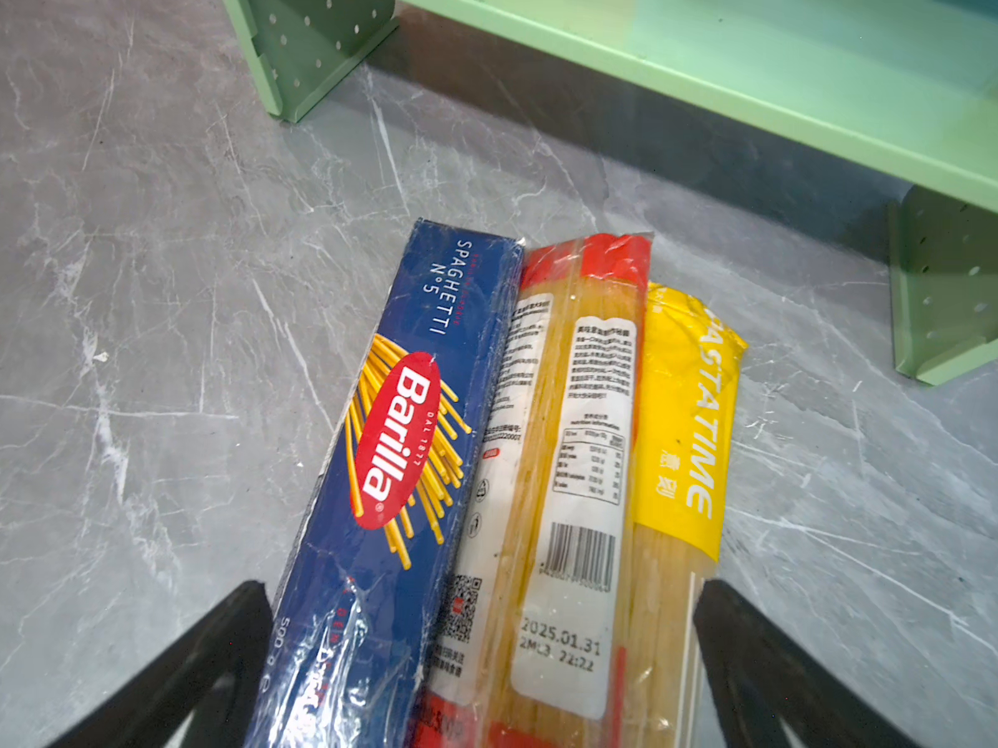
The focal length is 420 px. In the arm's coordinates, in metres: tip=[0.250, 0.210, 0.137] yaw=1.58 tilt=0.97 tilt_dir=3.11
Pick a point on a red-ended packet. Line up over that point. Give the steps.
Red-ended packet: at (522, 663)
Going straight down, the gripper lands at: (470, 603)
Offset right in the image ≈ 0.019 m
Offset up in the image ≈ -0.019 m
Image right, in the arm's axes = (cos(yaw), sin(yaw)) = (cos(1.58), sin(1.58)) = (-0.009, 1.000)
Image up, in the arm's axes = (-sin(yaw), cos(yaw)) = (-1.000, -0.009)
Move = offset right × image right + offset up × image up = 0.019 × (-0.009, 1.000) + (-0.019) × (-1.000, -0.009) = (0.019, 0.019) m
Target = tip + move = (0.250, 0.210) + (0.019, 0.019) = (0.269, 0.229) m
Length of the move = √(0.019² + 0.019²) = 0.027 m
Lined up before moving (within 0.02 m)? 0.027 ≥ 0.02, so no
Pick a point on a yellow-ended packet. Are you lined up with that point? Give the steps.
Yellow-ended packet: at (692, 349)
Going straight down, the gripper lands at: (470, 603)
Offset right in the image ≈ 0.129 m
Offset up in the image ≈ 0.121 m
Image right, in the arm's axes = (cos(yaw), sin(yaw)) = (cos(1.58), sin(1.58)) = (-0.009, 1.000)
Image up, in the arm's axes = (-sin(yaw), cos(yaw)) = (-1.000, -0.009)
Move = offset right × image right + offset up × image up = 0.129 × (-0.009, 1.000) + 0.121 × (-1.000, -0.009) = (-0.122, 0.128) m
Target = tip + move = (0.250, 0.210) + (-0.122, 0.128) = (0.128, 0.338) m
Length of the move = √((-0.122)² + 0.128²) = 0.177 m
Lined up (within 0.02 m)? 0.177 ≥ 0.02, so no
